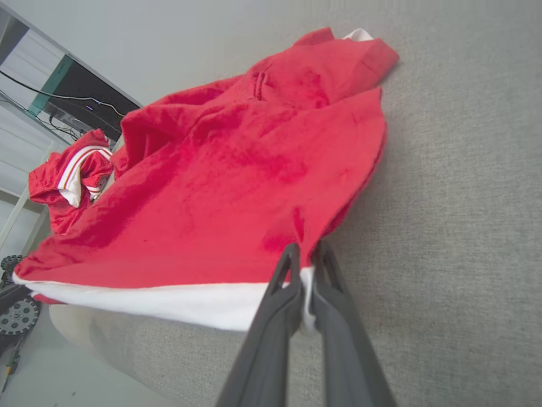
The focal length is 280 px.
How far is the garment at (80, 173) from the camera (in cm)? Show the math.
Actual size: about 14.5 cm
Opposite edges: (47, 204), (108, 149)
Size in pixels = sqrt((108 - 47)^2 + (204 - 149)^2) = 82 px
Distance from the camera = focal length * actual size / size in pixels = 280 * 14.5 / 82 = 49.5 cm
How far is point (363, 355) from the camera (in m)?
0.06
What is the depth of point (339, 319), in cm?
7.0
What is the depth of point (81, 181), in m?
0.47
